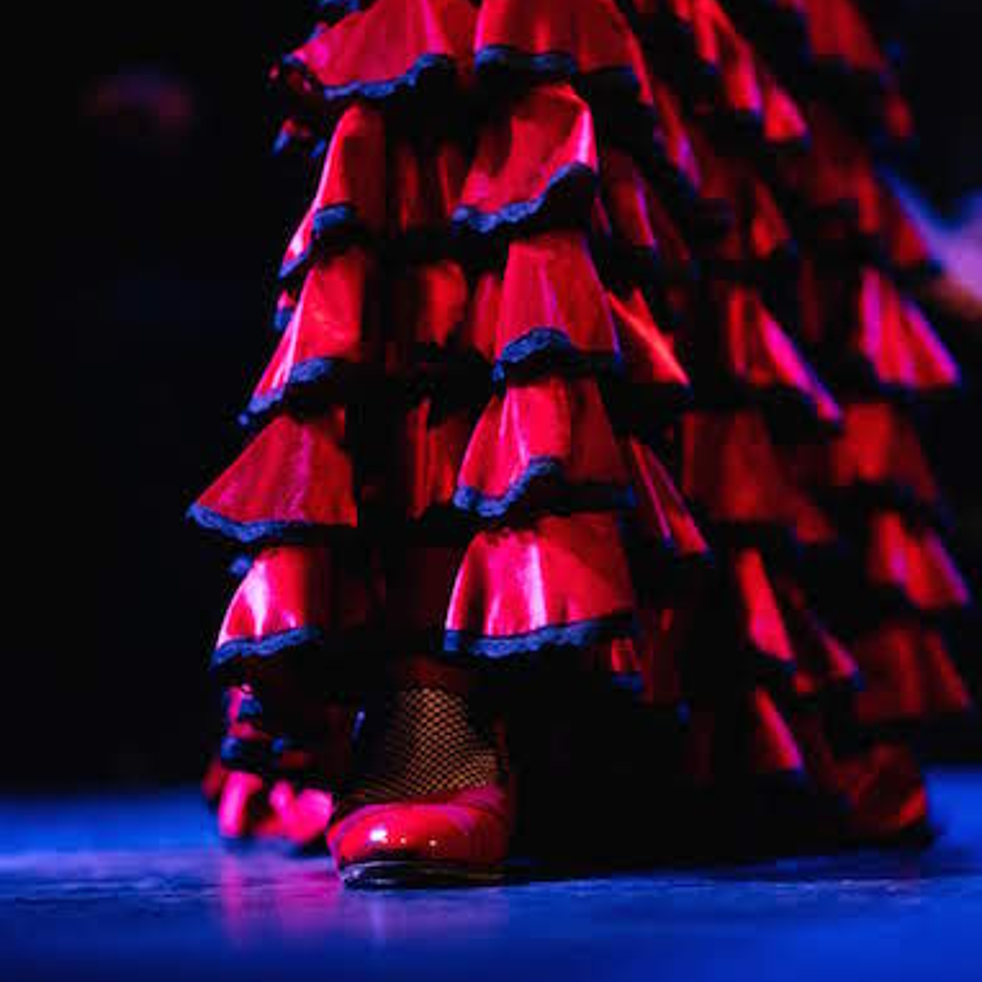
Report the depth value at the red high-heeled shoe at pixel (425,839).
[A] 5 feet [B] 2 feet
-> [A] 5 feet
